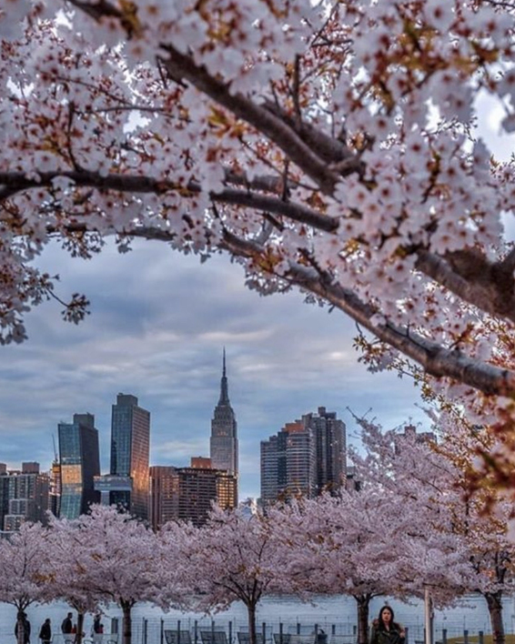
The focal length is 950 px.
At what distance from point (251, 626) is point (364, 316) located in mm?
22142

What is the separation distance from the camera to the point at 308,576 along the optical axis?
24.4 m

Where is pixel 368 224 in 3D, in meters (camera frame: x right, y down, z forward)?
(0.45, -0.40, 3.86)

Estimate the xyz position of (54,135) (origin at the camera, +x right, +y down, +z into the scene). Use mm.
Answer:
(-1018, -936, 4841)

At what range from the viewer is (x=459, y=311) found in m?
5.84

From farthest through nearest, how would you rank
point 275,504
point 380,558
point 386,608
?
point 275,504
point 380,558
point 386,608

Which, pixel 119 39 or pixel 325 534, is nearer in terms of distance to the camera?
pixel 119 39

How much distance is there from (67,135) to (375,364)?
136 inches

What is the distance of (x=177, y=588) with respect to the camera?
1183 inches

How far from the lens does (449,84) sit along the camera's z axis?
3.70 m

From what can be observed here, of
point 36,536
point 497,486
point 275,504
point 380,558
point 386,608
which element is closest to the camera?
point 497,486

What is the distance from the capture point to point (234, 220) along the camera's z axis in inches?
248

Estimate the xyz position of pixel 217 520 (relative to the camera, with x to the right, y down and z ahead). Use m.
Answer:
(-1.26, 6.33, 30.09)

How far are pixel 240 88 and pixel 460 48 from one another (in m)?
0.94

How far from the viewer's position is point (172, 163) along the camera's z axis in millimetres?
4867

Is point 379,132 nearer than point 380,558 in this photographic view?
Yes

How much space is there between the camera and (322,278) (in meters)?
5.22

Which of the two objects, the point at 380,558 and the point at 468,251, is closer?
the point at 468,251

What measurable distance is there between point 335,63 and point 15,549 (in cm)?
3644

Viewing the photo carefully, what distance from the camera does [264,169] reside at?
5012 mm

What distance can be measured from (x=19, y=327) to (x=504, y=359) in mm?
3780

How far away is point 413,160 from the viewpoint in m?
3.87

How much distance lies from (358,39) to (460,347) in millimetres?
2373
